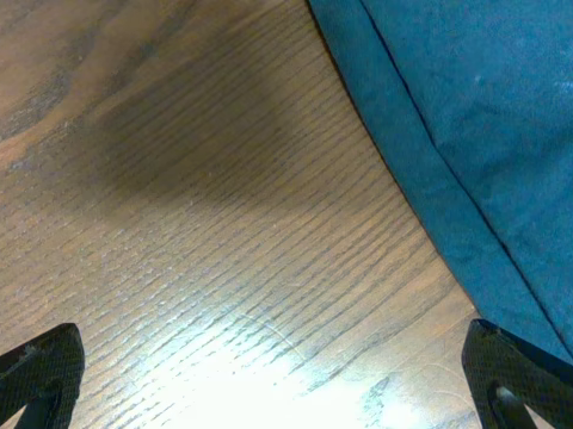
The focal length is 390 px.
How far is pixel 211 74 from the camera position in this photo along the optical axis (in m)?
0.177

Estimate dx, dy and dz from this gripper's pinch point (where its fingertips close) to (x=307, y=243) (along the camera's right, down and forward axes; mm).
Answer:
(14, -21, 91)

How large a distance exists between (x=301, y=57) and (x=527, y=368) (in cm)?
15.4

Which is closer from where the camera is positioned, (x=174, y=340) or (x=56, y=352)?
(x=56, y=352)

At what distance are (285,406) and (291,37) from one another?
6.94 inches

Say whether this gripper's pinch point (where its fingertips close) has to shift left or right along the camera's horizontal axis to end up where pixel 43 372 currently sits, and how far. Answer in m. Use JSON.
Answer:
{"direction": "left", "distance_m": 0.046}

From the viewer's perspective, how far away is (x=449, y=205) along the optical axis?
0.620ft

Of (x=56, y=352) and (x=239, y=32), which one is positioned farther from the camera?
(x=239, y=32)

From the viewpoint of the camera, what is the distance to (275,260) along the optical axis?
0.184 m

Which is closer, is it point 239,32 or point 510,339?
point 510,339

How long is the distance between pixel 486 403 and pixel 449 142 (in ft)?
0.420

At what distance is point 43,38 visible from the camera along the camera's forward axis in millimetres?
167

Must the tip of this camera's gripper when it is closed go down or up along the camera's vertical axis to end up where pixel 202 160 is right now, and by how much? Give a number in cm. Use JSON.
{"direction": "up", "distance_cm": 6.0}

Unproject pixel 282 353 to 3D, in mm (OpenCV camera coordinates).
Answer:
(-2, 67, 185)

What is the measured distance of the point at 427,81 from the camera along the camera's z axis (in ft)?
0.595

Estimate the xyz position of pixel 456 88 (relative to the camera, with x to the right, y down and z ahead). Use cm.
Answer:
(7.9, -5.9, 18.3)

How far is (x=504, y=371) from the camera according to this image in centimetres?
8.2

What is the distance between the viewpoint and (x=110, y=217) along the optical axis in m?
0.173

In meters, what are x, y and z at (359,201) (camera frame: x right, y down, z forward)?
(0.035, -0.006, 0.188)

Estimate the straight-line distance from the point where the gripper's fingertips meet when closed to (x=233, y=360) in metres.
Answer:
0.096

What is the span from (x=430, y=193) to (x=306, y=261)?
0.068 m

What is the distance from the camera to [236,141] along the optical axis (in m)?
0.180

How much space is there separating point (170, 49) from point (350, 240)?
12.2 centimetres

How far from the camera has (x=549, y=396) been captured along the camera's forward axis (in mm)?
69

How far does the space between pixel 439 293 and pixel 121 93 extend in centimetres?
18.0
